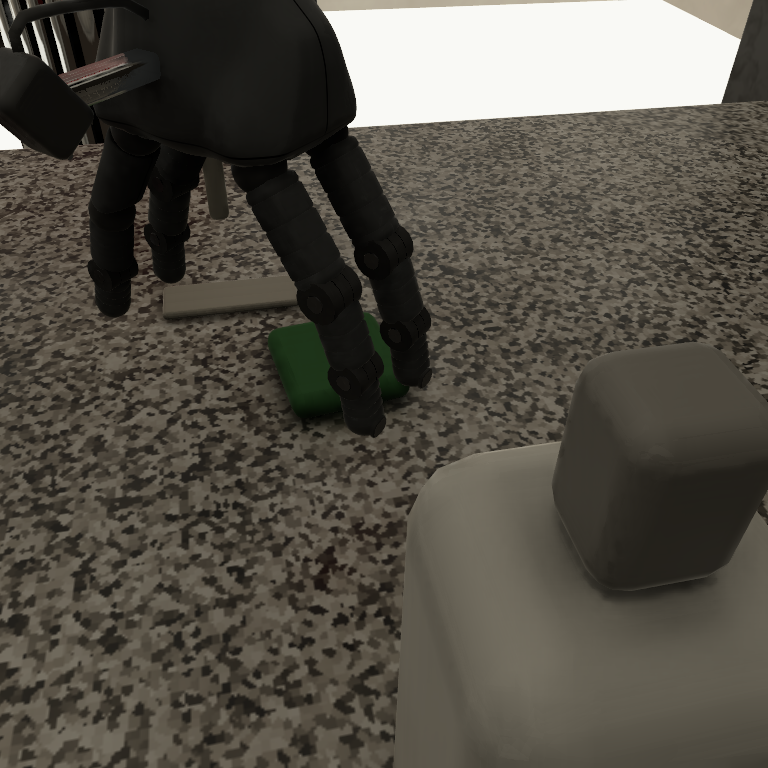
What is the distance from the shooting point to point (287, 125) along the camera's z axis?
0.236 meters

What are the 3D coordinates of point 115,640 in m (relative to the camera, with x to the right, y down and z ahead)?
(-0.112, 0.107, 0.306)

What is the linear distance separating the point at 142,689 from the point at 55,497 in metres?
0.119

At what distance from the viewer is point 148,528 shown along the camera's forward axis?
35.0 centimetres

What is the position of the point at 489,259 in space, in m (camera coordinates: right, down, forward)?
(0.079, -0.093, 0.545)

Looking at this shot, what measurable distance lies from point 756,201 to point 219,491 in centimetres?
52.0

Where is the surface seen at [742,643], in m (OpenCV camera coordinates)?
(0.055, 0.040, 0.113)

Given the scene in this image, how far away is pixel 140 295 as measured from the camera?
501 mm

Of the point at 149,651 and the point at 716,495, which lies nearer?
the point at 716,495

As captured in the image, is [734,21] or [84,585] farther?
[734,21]

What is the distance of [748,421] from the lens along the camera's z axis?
0.323 feet

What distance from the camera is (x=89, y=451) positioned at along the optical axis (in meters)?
0.388

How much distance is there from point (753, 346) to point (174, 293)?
1.246 feet

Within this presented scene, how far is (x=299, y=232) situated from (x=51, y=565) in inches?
7.85

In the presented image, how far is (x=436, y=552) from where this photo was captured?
133 millimetres

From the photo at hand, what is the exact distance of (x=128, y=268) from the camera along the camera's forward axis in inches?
13.33

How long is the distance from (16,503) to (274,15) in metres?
0.264

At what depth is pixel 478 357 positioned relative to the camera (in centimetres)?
45.5

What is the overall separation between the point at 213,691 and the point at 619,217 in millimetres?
479

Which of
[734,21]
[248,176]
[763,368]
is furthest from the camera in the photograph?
[734,21]

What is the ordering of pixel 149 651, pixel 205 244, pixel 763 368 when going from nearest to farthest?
1. pixel 149 651
2. pixel 763 368
3. pixel 205 244

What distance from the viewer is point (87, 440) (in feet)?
1.294
